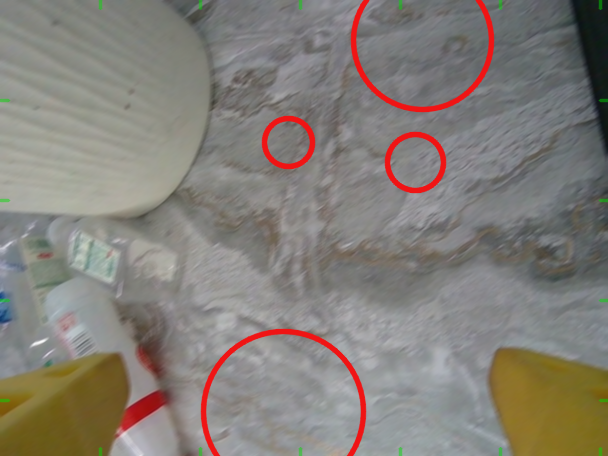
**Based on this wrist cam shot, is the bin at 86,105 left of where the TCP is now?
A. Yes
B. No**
A. Yes

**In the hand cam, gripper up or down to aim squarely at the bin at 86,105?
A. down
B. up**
B. up

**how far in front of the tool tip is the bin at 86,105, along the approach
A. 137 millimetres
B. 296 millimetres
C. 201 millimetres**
C. 201 millimetres

